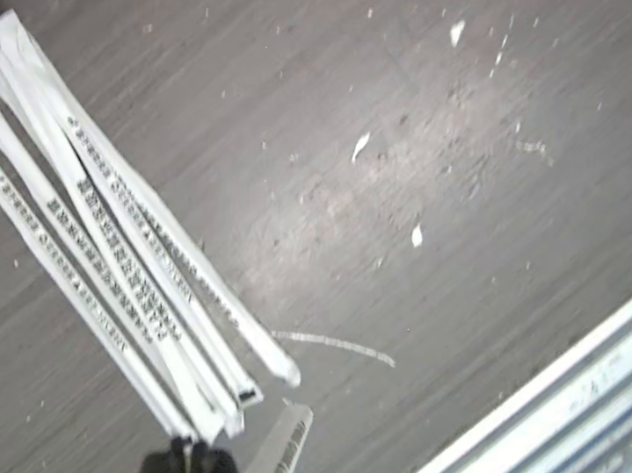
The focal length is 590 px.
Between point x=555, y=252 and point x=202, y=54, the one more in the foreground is point x=202, y=54.
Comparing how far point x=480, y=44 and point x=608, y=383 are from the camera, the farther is point x=608, y=383.
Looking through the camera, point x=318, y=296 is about 14 inches away.
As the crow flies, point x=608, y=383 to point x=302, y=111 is 10 inches.
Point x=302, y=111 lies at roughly 12 inches from the camera.
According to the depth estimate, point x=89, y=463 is 13 inches from the camera.
